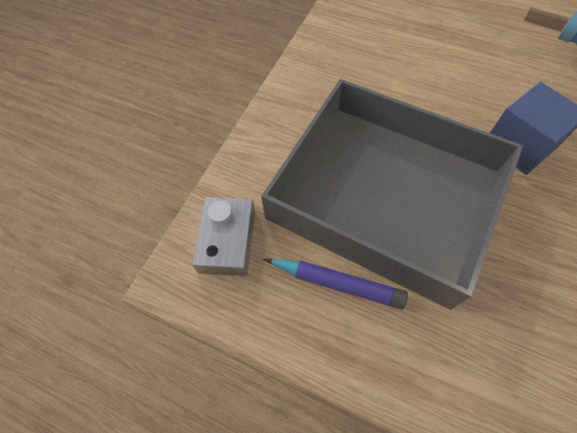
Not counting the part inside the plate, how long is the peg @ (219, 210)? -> 0.6 centimetres.
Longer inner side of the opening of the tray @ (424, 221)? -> 17.5 centimetres.
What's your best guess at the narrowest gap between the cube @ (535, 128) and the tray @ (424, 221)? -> 1.5 centimetres.
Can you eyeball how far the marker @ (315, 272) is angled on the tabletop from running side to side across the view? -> 18 degrees.
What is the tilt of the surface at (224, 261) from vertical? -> 90 degrees.
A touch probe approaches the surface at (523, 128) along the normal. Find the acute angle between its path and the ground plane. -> 0 degrees.
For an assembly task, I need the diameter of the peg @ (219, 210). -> 2.1 centimetres.
